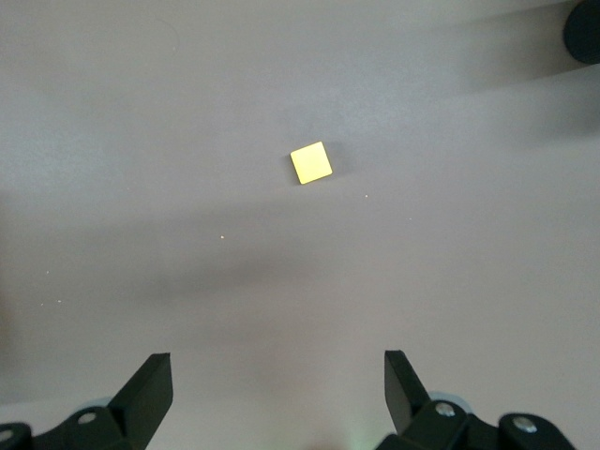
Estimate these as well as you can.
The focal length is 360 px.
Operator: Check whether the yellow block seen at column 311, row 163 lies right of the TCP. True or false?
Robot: true
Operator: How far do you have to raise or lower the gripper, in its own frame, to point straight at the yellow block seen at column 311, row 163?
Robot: up: 108 millimeters
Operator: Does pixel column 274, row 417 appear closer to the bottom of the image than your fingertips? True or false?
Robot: true
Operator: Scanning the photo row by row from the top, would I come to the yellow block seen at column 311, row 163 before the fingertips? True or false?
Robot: true
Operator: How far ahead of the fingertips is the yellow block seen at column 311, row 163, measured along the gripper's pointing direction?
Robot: 384 millimeters
